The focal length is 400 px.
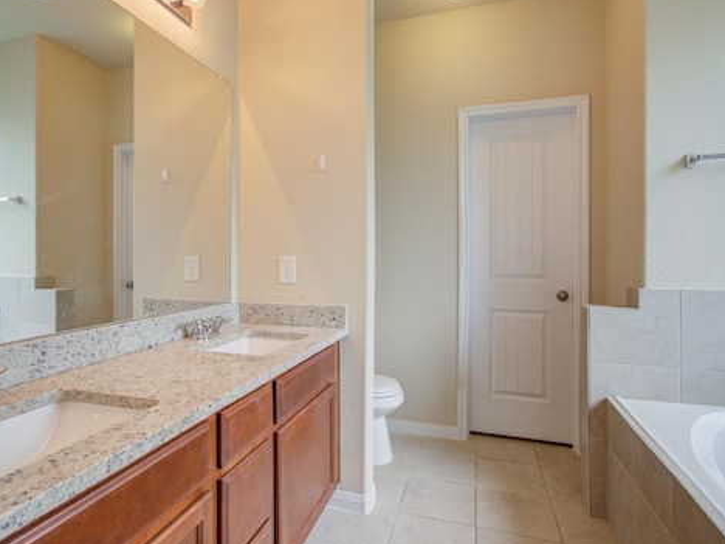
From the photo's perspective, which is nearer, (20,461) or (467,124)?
(20,461)

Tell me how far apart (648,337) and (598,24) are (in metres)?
1.83

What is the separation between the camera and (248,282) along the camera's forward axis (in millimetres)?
1970

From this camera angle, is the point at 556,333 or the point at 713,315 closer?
the point at 713,315

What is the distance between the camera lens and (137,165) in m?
1.38

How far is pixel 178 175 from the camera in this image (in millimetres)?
1603

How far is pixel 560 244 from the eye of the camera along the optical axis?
259 centimetres

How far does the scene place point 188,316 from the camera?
1.63 meters

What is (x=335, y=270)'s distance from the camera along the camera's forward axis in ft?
6.11

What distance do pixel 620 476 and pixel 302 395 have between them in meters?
1.36

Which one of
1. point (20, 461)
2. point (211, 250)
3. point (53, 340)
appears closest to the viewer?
point (20, 461)

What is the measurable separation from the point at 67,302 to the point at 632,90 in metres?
2.51

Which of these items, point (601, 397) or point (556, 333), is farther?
point (556, 333)

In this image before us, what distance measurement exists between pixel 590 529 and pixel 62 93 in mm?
2594

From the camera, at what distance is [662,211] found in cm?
184

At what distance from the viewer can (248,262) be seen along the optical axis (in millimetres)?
1967

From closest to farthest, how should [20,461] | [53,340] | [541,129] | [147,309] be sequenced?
1. [20,461]
2. [53,340]
3. [147,309]
4. [541,129]

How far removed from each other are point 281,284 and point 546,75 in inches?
80.3

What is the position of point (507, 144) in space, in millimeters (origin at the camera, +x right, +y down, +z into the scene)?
(912, -820, 2628)

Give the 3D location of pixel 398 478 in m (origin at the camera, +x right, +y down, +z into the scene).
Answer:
(0.18, 1.08, 2.20)

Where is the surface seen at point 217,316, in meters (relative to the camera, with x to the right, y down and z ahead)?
(-0.66, 0.20, 1.79)

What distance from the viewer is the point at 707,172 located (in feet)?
5.93

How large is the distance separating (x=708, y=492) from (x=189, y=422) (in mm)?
1373
